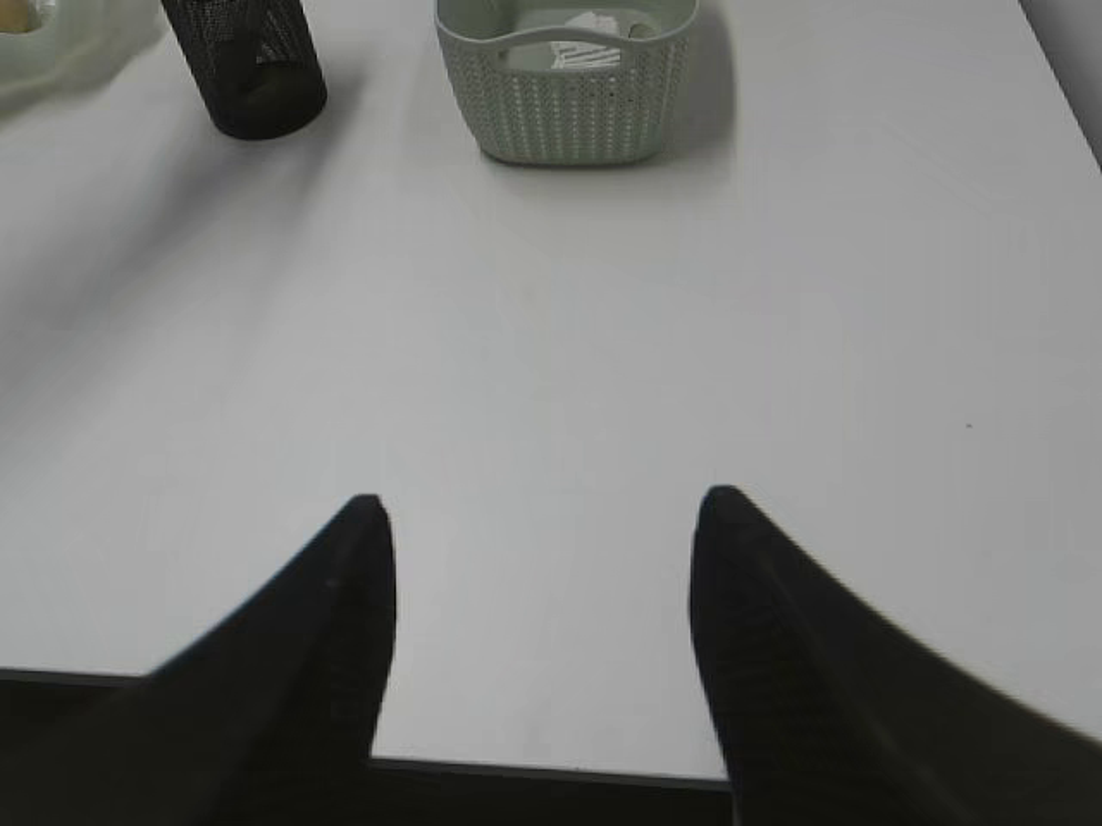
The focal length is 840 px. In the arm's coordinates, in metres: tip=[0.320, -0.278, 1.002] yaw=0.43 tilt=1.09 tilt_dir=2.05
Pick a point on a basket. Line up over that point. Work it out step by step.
Basket: at (553, 93)
Going straight down, the gripper lands: below the image
Error right in the image ≈ -0.004 m
Error up in the image ≈ 0.361 m
Image right, in the arm's axes = (cos(yaw), sin(yaw)) = (cos(0.43), sin(0.43)) = (0.909, 0.417)
Image up, in the arm's axes = (-sin(yaw), cos(yaw)) = (-0.417, 0.909)
Move = error right × image right + error up × image up = -0.004 × (0.909, 0.417) + 0.361 × (-0.417, 0.909) = (-0.154, 0.326) m
Target = tip + move = (0.320, -0.278) + (-0.154, 0.326) = (0.166, 0.048) m
Distance to move = √((-0.154)² + 0.326²) = 0.361 m
Lined up already (within 0.02 m)? 0.361 ≥ 0.02, so no
